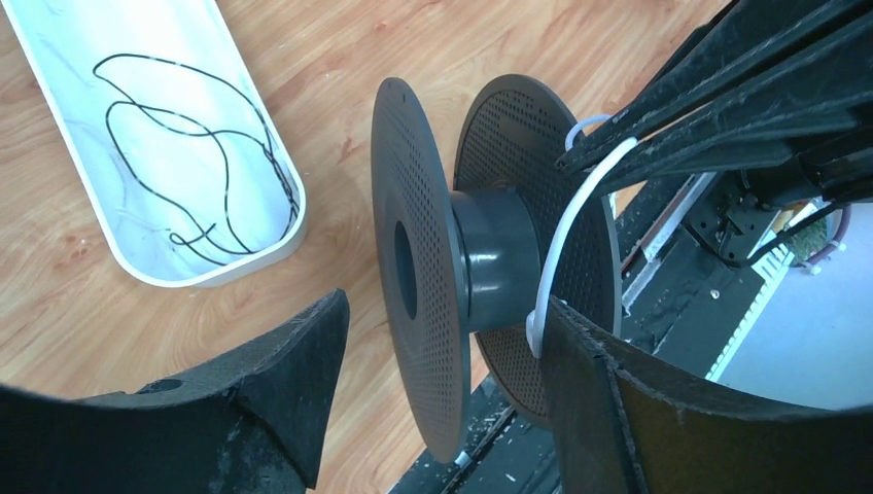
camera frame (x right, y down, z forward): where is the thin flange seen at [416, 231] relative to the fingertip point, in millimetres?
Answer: (-10, -26, 33)
